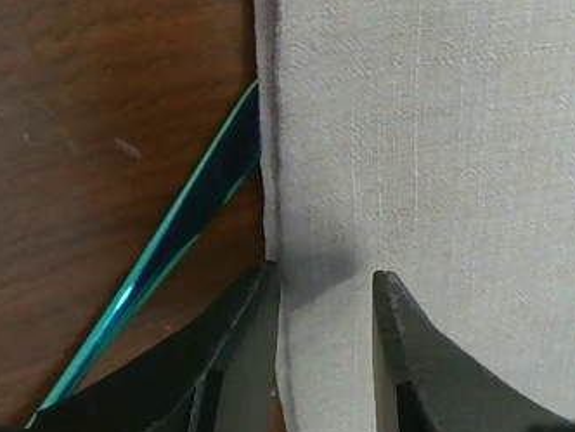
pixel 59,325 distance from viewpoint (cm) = 15.7
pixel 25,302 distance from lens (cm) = 15.2
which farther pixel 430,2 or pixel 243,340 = pixel 430,2
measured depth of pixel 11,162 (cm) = 13.6
